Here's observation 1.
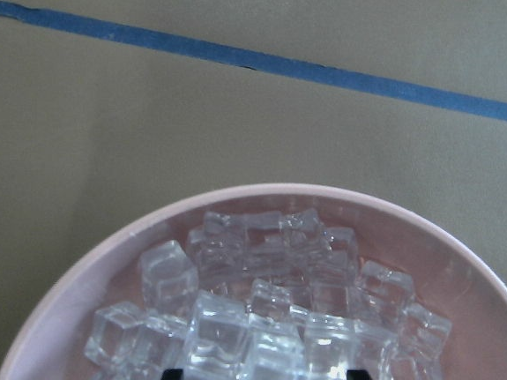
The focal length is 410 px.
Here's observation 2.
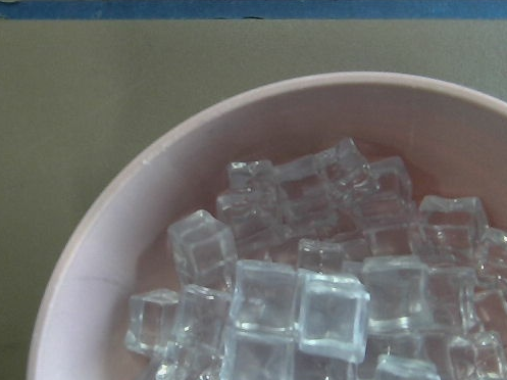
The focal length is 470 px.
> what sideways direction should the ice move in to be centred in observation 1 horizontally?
right
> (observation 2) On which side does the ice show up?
right
